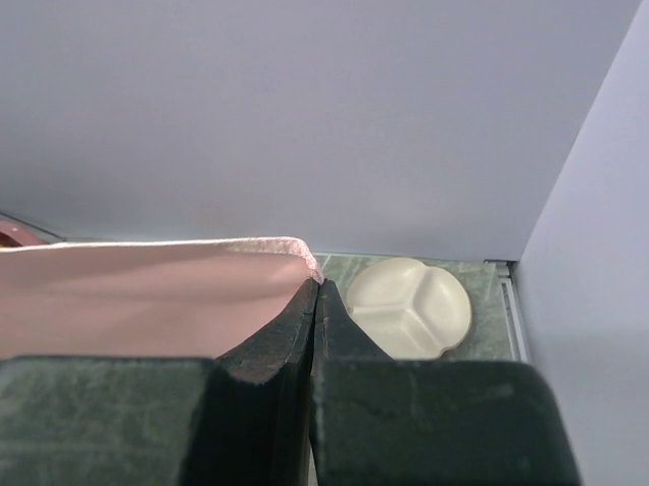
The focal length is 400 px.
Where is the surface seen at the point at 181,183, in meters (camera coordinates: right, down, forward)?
(-0.258, -0.107, 0.726)

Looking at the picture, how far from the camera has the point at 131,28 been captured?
0.521 metres

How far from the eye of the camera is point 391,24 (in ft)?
1.576

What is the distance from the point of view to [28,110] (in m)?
0.640

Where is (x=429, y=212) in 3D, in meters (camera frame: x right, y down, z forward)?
(0.185, -0.054, 0.706)

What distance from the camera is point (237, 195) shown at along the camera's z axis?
2.396 ft

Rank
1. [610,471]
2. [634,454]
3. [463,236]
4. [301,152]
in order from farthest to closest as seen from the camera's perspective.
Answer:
[463,236] > [301,152] > [610,471] > [634,454]

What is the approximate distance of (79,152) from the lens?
2.283ft

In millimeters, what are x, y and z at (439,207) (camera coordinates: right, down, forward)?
(200, -62, 695)

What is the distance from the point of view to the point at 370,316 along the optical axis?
0.690 metres

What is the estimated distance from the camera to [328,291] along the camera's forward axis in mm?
129

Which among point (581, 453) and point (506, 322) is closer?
point (581, 453)

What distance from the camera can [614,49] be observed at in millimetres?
466

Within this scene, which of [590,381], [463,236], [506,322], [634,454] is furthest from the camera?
[463,236]

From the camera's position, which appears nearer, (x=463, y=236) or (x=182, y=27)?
(x=182, y=27)

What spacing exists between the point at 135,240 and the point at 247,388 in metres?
0.920

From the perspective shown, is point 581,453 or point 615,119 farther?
point 581,453

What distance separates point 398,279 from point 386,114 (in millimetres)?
307

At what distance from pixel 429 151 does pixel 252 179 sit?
0.299m

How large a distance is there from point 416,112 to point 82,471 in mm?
590

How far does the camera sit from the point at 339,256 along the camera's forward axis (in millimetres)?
813

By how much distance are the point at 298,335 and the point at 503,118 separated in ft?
1.848

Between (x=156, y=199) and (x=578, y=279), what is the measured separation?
715 millimetres
